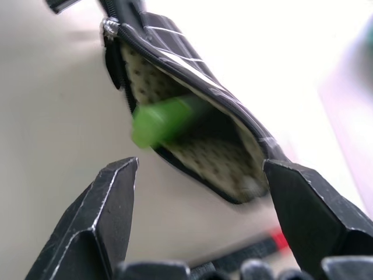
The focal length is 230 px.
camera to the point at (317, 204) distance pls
approx. 6.5 cm
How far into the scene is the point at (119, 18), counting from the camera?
approx. 15.1 cm
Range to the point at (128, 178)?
approx. 8.6 cm
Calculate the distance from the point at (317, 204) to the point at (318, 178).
approx. 1.1 cm
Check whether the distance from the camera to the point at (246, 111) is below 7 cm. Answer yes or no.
no
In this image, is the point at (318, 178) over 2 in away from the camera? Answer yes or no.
yes
